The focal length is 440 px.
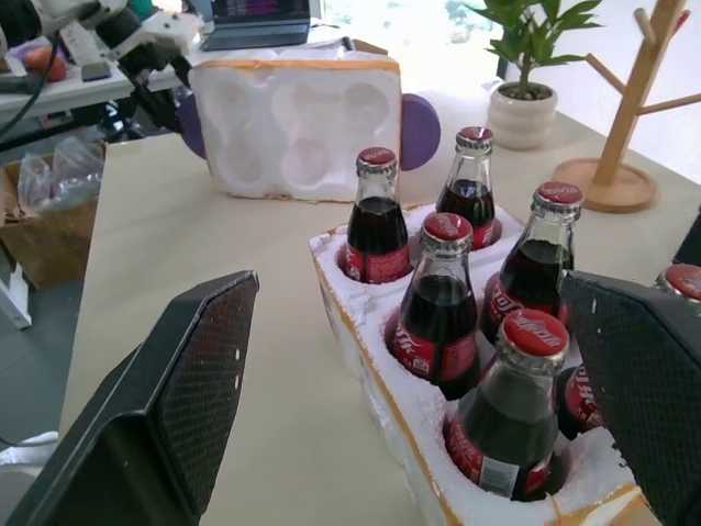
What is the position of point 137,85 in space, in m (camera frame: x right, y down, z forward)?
(-0.248, -0.208, 0.498)

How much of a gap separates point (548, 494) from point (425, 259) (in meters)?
0.131

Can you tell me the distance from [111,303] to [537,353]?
1.451 ft

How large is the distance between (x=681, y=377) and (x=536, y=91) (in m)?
0.767

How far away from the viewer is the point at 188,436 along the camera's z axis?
6.5 cm

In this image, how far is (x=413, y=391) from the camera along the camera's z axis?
256 millimetres

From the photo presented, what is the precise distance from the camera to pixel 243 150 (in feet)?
1.813

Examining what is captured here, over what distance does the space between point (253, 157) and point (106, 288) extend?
23.5 centimetres

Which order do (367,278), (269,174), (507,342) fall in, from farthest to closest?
(269,174), (367,278), (507,342)

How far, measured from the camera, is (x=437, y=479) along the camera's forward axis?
218 mm

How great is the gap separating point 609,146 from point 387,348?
48.8 centimetres

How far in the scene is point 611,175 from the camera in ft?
1.922

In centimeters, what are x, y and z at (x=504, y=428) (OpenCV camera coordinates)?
(7.2, 7.8, 20.2)

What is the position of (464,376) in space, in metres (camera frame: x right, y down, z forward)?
(0.072, 0.072, 0.277)

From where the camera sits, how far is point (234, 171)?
572 mm

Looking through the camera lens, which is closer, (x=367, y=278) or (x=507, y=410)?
(x=507, y=410)

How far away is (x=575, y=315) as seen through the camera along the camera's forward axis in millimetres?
96

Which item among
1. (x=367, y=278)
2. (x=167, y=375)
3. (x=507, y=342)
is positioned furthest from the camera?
(x=367, y=278)

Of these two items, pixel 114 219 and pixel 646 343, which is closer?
pixel 646 343

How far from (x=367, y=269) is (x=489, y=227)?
11.3 cm

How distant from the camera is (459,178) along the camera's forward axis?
0.341 meters

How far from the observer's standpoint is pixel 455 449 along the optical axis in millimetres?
229

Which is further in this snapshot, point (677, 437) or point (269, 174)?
point (269, 174)
